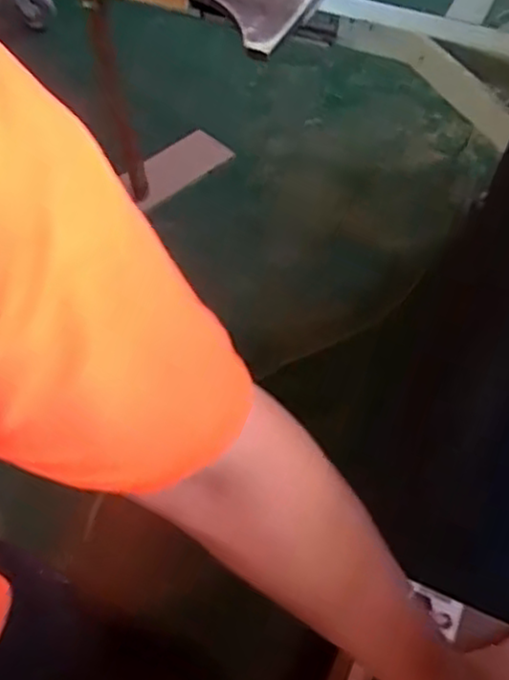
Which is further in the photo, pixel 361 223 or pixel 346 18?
pixel 361 223

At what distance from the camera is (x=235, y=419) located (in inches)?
13.37

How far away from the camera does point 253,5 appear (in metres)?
1.03

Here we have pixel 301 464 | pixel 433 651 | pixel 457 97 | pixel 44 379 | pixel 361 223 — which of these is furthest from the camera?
pixel 361 223

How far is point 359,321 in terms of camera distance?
5.892ft

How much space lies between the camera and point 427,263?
168.7 cm

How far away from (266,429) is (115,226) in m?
0.14

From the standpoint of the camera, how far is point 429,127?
2018 mm

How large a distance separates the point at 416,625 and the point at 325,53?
1.92 meters

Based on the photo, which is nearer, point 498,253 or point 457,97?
point 457,97

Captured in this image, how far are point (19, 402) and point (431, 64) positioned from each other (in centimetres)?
98.4

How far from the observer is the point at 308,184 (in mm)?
1958

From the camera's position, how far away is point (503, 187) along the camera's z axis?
148.5cm

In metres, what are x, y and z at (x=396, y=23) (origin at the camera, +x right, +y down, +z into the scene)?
(0.215, -0.478, 1.059)

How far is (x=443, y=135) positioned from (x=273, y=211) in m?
0.53

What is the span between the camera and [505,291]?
1.51 meters

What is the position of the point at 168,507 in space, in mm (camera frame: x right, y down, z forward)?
(-45, 87, 375)

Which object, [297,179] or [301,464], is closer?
[301,464]

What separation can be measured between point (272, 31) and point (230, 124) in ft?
3.86

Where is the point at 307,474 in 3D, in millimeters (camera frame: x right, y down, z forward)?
(27, 68, 369)

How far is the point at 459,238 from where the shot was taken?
1627 mm

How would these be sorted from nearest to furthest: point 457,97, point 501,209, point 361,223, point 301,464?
point 301,464
point 457,97
point 501,209
point 361,223

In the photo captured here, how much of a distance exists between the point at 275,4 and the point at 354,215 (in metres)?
0.89
